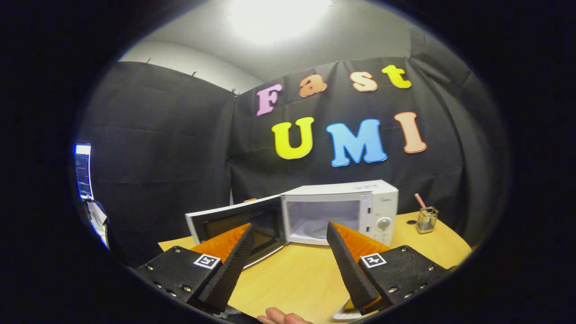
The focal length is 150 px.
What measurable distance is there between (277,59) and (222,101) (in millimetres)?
1659

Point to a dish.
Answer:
[344, 316]

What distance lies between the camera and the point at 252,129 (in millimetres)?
1185

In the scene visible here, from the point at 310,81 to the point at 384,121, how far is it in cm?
67.8

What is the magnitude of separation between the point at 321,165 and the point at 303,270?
696 mm

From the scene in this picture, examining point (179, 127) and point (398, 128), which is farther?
point (179, 127)

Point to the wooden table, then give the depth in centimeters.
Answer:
[292, 274], 31.5 centimeters

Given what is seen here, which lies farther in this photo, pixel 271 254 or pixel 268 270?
pixel 271 254

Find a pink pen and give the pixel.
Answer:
(420, 201)

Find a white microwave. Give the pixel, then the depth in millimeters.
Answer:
[360, 198], 398 millimeters

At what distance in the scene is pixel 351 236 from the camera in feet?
0.36

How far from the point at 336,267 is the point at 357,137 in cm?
77.3

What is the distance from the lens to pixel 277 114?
1.09 metres

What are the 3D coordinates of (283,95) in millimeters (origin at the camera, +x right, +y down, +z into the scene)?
(-73, -683, 1084)

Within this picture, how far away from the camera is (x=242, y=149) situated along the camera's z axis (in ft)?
3.93

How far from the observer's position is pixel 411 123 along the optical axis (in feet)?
2.10

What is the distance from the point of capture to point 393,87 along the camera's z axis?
0.69 meters

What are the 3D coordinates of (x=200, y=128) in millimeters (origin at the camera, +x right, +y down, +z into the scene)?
(-727, -361, 970)

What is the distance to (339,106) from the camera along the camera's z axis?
869mm

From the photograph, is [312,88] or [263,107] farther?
[263,107]

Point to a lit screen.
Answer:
(83, 171)

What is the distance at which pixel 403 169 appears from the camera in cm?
66.6
